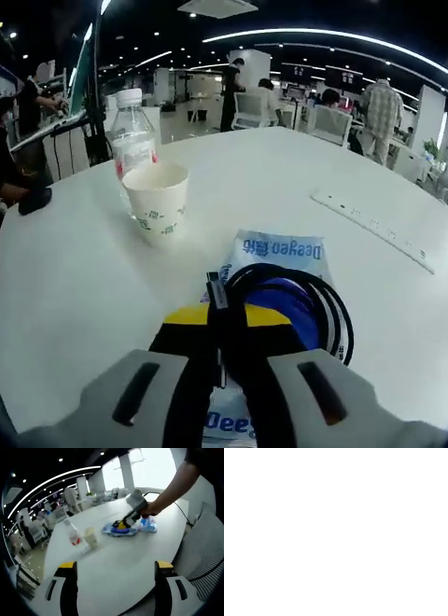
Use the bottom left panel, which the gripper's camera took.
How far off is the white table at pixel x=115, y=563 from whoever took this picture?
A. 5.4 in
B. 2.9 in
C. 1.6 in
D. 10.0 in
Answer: D
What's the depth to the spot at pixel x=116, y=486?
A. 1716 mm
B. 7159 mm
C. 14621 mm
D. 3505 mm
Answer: D
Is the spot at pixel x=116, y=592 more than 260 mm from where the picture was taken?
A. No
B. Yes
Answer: A
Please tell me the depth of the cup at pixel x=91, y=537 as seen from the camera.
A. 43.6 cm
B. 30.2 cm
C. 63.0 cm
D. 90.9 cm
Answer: B
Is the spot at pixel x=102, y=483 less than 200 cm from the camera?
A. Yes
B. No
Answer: B
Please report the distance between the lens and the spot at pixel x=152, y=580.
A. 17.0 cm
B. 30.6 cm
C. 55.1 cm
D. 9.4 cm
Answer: A
